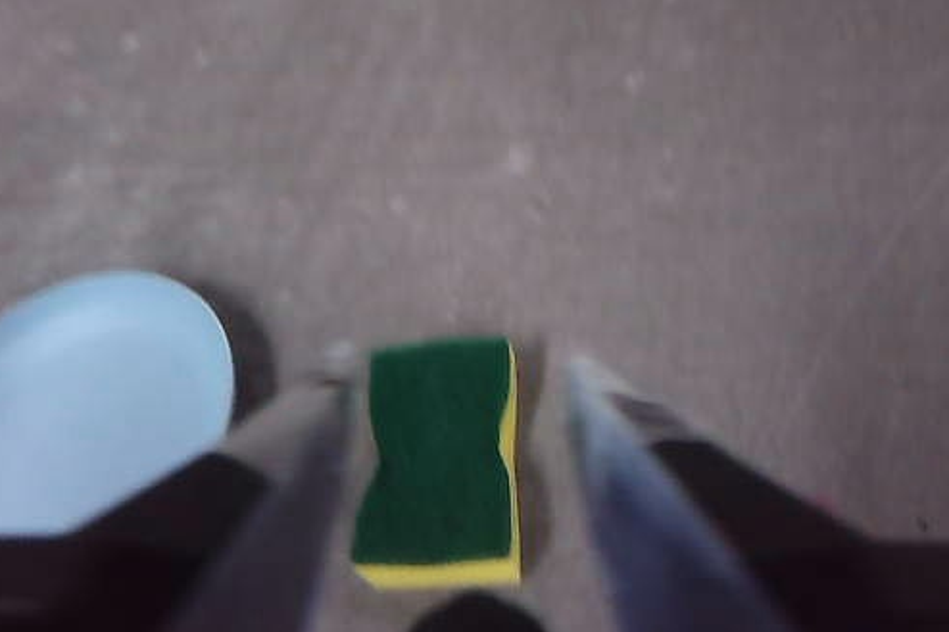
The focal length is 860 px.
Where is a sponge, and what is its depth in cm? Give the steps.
Pixel: (437, 525)
Edge pixels: (431, 343), (436, 585)
Apparent span = √((436 - 431)² + (585 - 343)²) = 242 px
Physical span ≈ 10.2 cm
Distance = focal length · physical span / apparent span = 860 · 10.2 / 242 = 36.2 cm
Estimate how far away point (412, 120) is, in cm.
55.2
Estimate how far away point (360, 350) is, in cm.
45.3
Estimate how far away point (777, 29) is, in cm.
51.7
